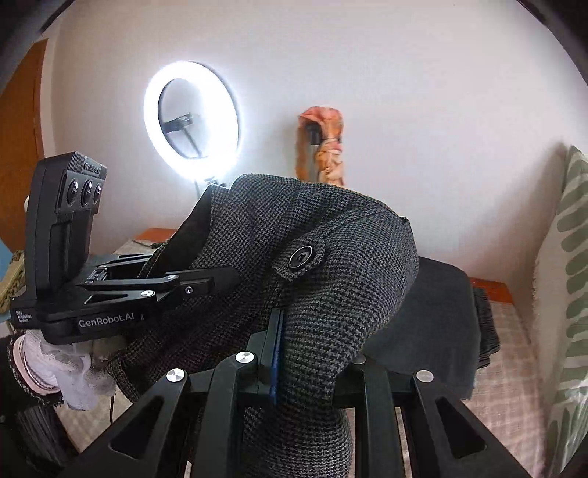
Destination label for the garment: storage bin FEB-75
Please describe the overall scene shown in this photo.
The photo shows black gripper equipment around a dark, textured garment with a large button. Further dark fabric rests on a checked surface behind it. A glowing ring light stands before a pale wall, and leaf-patterned fabric hangs at the right.
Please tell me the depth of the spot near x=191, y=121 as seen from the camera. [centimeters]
Approximately 41.6cm
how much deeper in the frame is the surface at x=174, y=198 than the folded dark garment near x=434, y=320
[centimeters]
Approximately 35.7cm
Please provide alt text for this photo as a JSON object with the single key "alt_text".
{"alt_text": "Black grippers beside a dark textured garment, with a lit ring light against a pale wall behind."}
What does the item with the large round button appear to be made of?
It appears to be made of a thick, textured woven or knitted fabric.
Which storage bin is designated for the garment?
Storage bin FEB-75
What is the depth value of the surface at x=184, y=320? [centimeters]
Approximately 13.1cm
